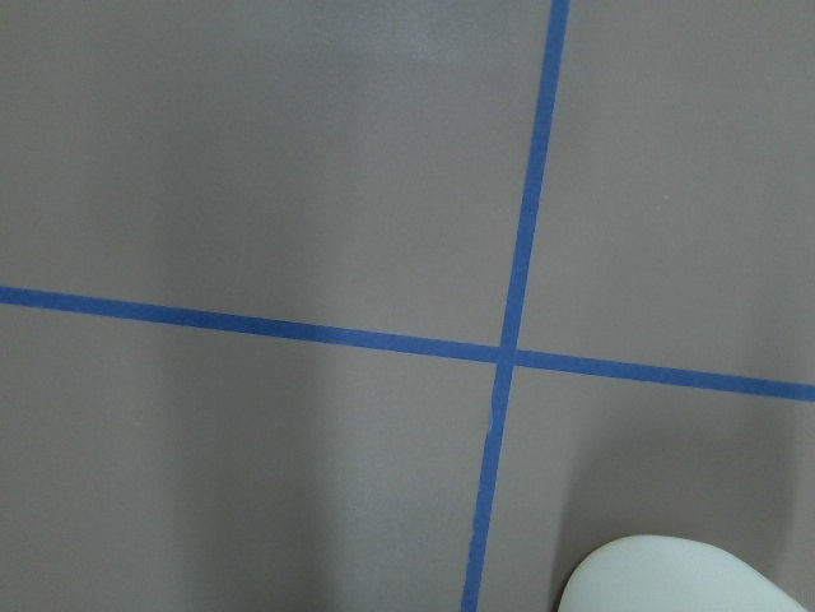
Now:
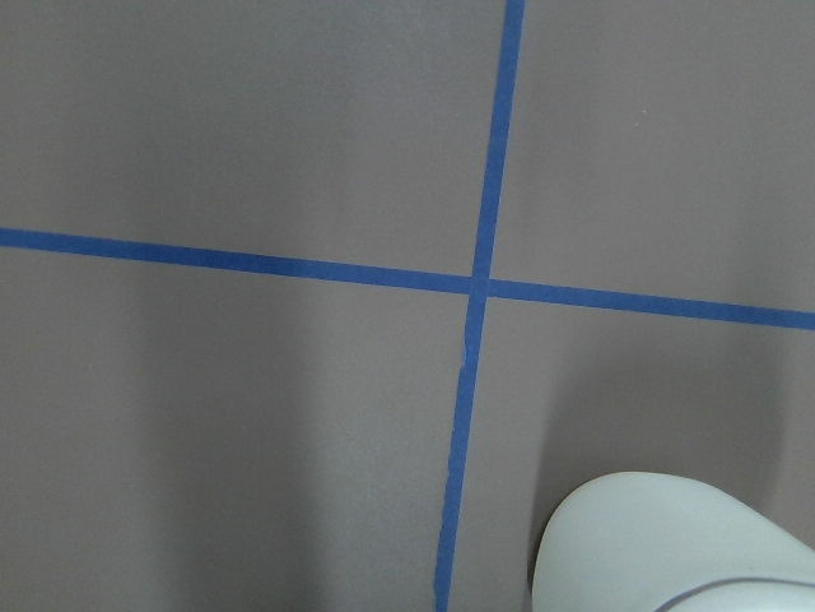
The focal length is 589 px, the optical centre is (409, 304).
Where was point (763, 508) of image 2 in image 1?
[773, 571]
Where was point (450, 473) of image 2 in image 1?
[474, 532]
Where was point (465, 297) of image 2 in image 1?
[493, 366]
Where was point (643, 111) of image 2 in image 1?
[666, 195]
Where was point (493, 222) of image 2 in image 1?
[521, 296]
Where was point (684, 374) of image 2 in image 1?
[700, 442]
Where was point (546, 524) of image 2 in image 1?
[566, 583]
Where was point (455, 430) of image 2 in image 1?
[480, 491]
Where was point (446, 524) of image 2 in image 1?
[469, 581]
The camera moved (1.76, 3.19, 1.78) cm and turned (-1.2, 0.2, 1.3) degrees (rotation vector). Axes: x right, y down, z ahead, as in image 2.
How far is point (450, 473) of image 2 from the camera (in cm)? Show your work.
Match in image 1: (474, 532)
Lens distortion: small
Without the rotation = (474, 532) rotated by (1.2, -0.2, -1.3) degrees = (476, 516)
Shift in y = 516 - 473 = 43 px
Pixels from centre = 516 - 304 = 212 px
Depth = (focal length * move down - pixels from centre * move ahead) / shift = (589 * 3.19 - 212 * 1.78) / 43 = (1878.91 - 377.36) / 43 = 1501.55 / 43 = 34.9 cm
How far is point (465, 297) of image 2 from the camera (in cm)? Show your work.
Match in image 1: (493, 366)
Lens distortion: small
Without the rotation = (493, 366) rotated by (1.2, -0.2, -1.3) degrees = (492, 352)
Shift in y = 352 - 297 = 55 px
Pixels from centre = 352 - 304 = 48 px
Depth = (focal length * move down - pixels from centre * move ahead) / shift = (589 * 3.19 - 48 * 1.78) / 55 = (1878.91 - 85.44) / 55 = 1793.47 / 55 = 32.6 cm
